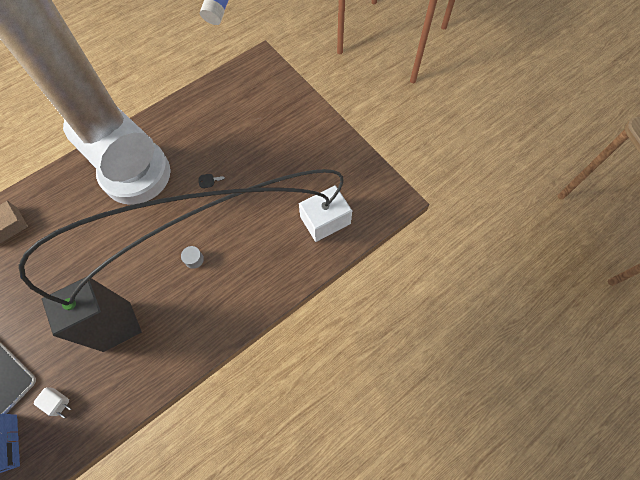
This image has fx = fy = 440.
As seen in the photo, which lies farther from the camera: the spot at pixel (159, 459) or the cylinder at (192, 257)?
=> the spot at pixel (159, 459)
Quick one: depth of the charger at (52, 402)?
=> approx. 0.631 metres
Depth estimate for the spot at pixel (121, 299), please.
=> approx. 0.674 metres
